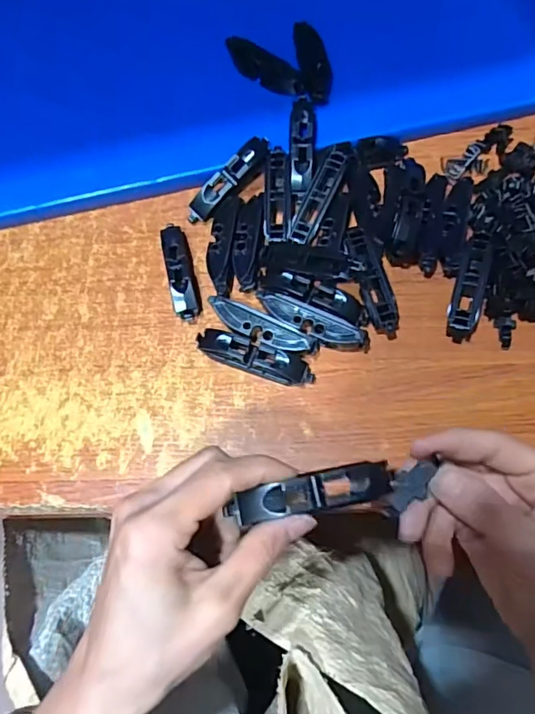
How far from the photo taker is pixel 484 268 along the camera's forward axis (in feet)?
1.155

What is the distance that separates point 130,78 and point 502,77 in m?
0.375

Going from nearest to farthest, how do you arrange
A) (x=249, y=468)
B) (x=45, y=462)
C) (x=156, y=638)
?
(x=156, y=638)
(x=249, y=468)
(x=45, y=462)

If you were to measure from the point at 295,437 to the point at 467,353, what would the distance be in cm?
13.0

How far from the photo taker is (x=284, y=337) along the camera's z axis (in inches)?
13.55

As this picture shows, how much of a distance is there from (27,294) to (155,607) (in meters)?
0.268

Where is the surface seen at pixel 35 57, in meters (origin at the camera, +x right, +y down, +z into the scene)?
(-0.229, -0.294, 0.506)

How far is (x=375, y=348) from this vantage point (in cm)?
35.4

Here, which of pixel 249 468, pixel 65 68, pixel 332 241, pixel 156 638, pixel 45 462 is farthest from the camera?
pixel 65 68

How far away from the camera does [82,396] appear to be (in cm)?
35.0

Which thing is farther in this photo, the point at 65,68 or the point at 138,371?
the point at 65,68

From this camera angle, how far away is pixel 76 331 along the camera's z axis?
1.206 feet

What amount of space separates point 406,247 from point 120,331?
0.684 ft

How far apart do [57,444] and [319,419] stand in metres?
0.174

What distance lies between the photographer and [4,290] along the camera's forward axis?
38.3 cm

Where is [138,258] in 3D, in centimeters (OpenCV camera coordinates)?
(-9.8, -7.4, 38.9)

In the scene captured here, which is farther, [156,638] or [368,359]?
[368,359]

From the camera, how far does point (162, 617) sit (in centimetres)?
20.0

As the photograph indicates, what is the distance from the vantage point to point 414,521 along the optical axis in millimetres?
230

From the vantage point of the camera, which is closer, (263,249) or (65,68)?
(263,249)

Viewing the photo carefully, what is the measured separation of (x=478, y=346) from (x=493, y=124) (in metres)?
0.188

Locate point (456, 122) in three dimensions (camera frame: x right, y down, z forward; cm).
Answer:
(15.2, -18.9, 41.4)

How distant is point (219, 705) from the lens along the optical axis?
40.7 cm
